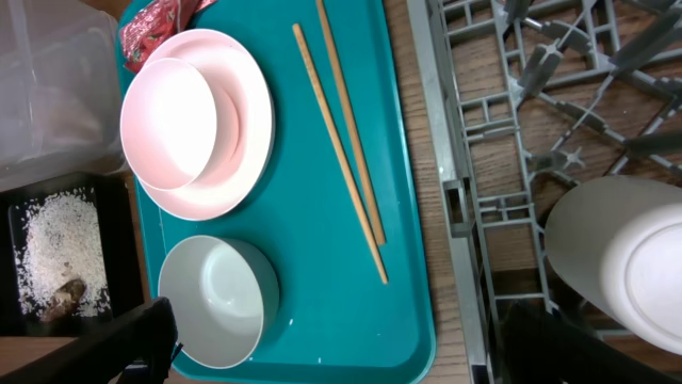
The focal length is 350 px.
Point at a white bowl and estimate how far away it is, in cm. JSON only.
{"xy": [218, 286], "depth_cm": 35.6}
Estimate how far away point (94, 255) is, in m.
0.43
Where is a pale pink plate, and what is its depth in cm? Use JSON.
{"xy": [205, 47], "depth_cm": 32.9}
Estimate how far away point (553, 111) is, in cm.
24.3
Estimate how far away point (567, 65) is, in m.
0.23
